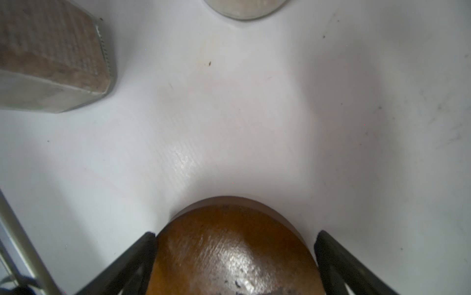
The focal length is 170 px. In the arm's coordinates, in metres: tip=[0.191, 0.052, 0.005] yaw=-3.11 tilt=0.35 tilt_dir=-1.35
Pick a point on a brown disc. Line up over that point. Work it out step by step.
Brown disc: pixel (229, 248)
Spot straight below the gripper: (233, 240)
Gap right in the picture ≈ -0.002 m
Gap up in the picture ≈ -0.001 m
Picture right, in the arm's axes = (cos(yaw), sin(yaw)) = (cos(-3.11), sin(-3.11)) = (-1.000, -0.032)
Picture up, in the arm's axes = (-sin(yaw), cos(yaw)) = (0.032, -1.000)
Move = gap right × picture right + gap up × picture up = -0.002 × (-1.000, -0.032) + (-0.001) × (0.032, -1.000) = (0.002, 0.001) m
New position = tip + move = (0.191, 0.052) + (0.002, 0.001) = (0.193, 0.053) m
Length of the move = √(0.002² + 0.001²) = 0.002 m
Already lined up (within 0.02 m)? 0.002 < 0.02, so yes
